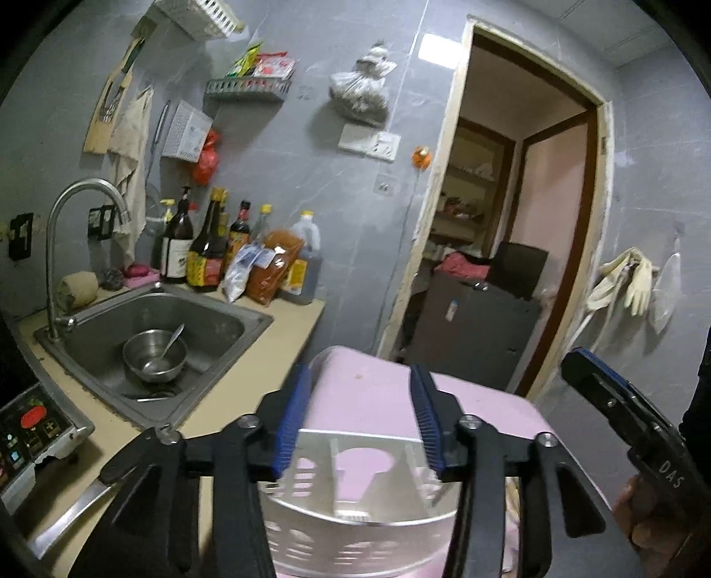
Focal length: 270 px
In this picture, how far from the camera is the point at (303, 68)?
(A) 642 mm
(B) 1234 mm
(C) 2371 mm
A
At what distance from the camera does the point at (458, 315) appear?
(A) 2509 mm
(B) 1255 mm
B
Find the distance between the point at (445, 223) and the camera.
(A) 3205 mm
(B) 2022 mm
B
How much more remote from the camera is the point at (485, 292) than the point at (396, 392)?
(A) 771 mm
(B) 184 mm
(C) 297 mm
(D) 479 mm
A
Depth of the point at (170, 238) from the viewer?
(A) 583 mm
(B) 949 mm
A
